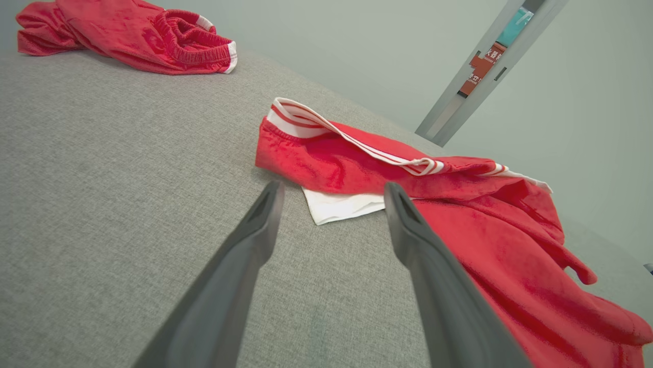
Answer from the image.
I'd like the distance from the camera to the red garment at pixel (128,30). (in centimeters)
24.7 cm
Range to the spot at pixel (295,336) (centimeters)?
15.0 cm
Is the gap between the camera and the spot at pixel (355,17) smaller than 25 cm?
no
